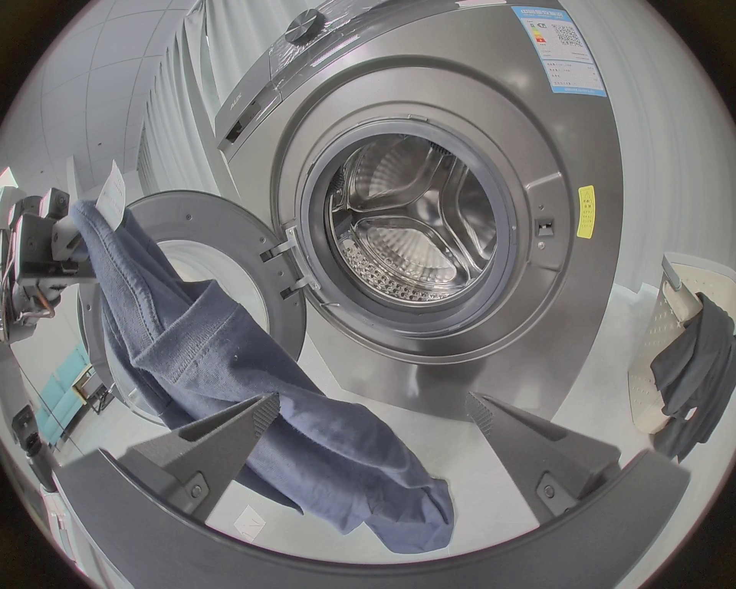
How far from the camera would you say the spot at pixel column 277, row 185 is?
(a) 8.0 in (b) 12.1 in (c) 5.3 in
(b)
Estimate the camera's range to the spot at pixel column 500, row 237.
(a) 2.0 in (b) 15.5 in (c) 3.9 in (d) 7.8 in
(d)
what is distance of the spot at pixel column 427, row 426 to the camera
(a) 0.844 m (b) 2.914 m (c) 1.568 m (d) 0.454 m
(d)
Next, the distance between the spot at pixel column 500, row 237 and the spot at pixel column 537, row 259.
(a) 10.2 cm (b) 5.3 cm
(b)
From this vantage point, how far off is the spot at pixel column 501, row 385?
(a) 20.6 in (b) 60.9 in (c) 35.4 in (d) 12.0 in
(d)
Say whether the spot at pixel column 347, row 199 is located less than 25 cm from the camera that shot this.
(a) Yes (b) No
(b)
